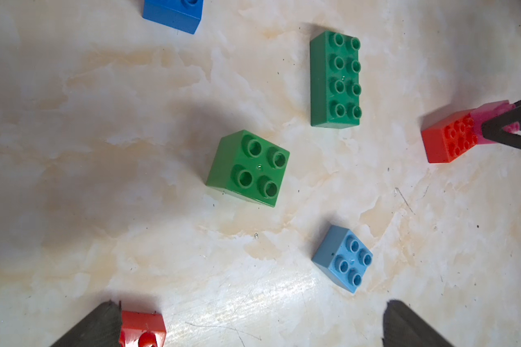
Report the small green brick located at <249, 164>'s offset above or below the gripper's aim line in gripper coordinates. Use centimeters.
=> The up/down move of the end effector in its own frame that lines it up with the small green brick located at <249, 164> is 2.3 centimeters up.
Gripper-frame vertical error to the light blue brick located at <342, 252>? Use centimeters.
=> The up/down move of the end effector in its own frame that lines it up with the light blue brick located at <342, 252> is 5.2 centimeters down.
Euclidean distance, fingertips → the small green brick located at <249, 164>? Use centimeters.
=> The Euclidean distance from the gripper fingertips to the small green brick located at <249, 164> is 7.2 centimeters.
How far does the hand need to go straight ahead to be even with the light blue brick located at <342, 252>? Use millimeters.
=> Ignoring sideways offset, the light blue brick located at <342, 252> is ahead of the fingertips along the gripper's pointing direction by 86 millimeters.
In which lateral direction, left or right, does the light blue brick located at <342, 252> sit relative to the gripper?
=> Measured against the claw, the light blue brick located at <342, 252> lies right.
